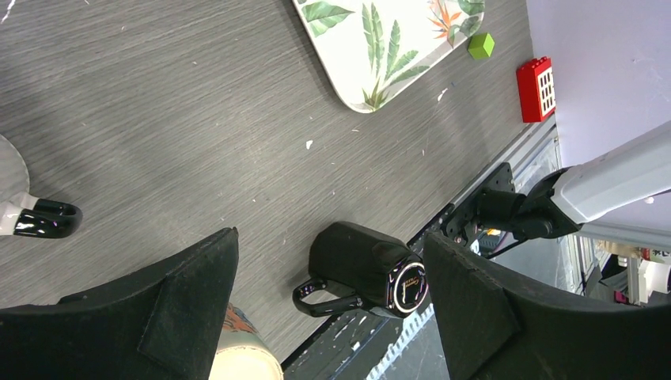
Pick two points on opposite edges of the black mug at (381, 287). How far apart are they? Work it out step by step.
Physical size ≈ 12.5 cm
Edge pixels: (308, 261), (422, 302)
Size in pixels = √((422 − 308)² + (302 − 261)²) = 121 px
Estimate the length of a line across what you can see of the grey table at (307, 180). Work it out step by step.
Physical size ≈ 52.1 cm
Edge pixels: (31, 180), (470, 180)
Size in pixels = 470 − 31 = 439 px
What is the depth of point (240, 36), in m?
0.305
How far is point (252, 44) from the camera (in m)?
0.312
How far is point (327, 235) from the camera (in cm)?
37.1
